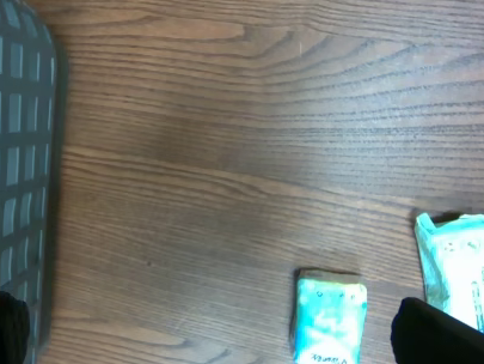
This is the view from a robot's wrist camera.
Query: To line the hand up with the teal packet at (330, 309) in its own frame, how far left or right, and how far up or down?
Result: 9.9 centimeters right / 15.5 centimeters down
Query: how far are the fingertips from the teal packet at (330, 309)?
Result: 24.2 centimeters
